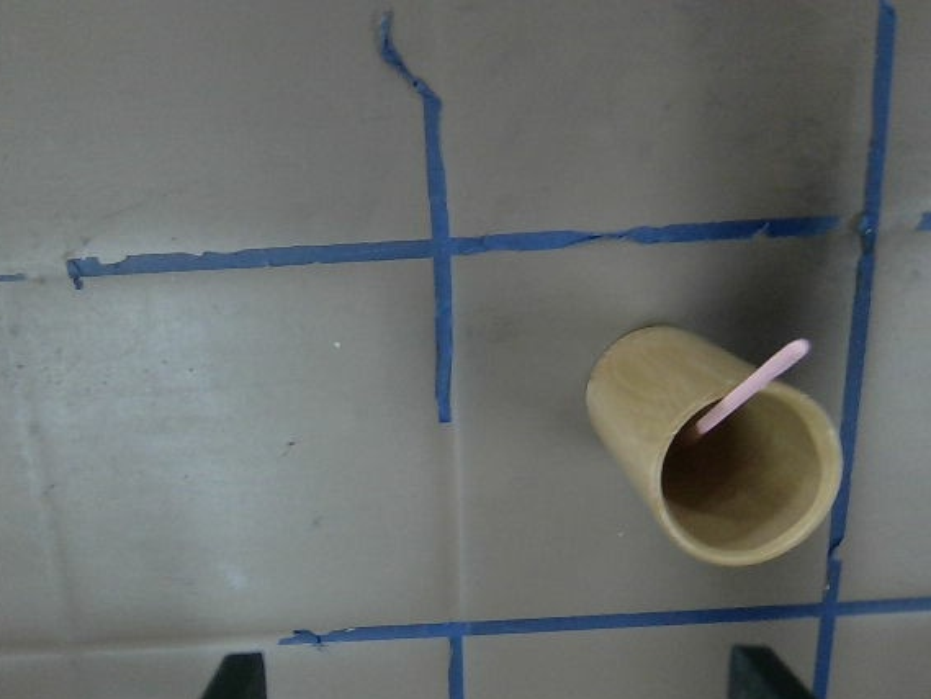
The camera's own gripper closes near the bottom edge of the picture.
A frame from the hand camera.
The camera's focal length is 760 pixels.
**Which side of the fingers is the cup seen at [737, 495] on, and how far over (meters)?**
0.14 m to the right

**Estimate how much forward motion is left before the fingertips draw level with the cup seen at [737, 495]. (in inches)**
8 in

